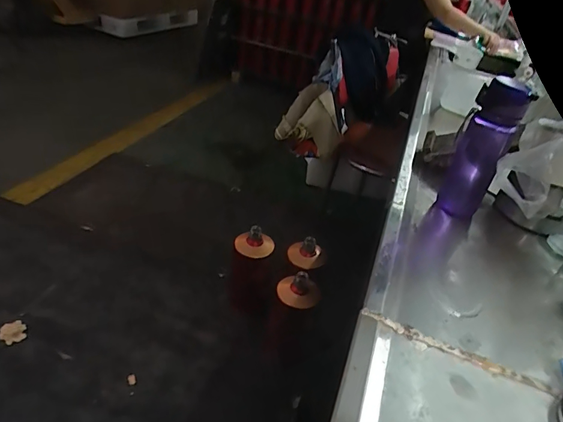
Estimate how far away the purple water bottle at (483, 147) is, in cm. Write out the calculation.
Endpoints: (514, 79), (448, 215)
Actual span ≈ 25.0 cm
Apparent span = √((514 - 448)² + (215 - 79)²) = 151 px
Focal length ≈ 430 px
Depth = focal length × actual span / apparent span = 430 × 25.0 / 151 = 71.2 cm
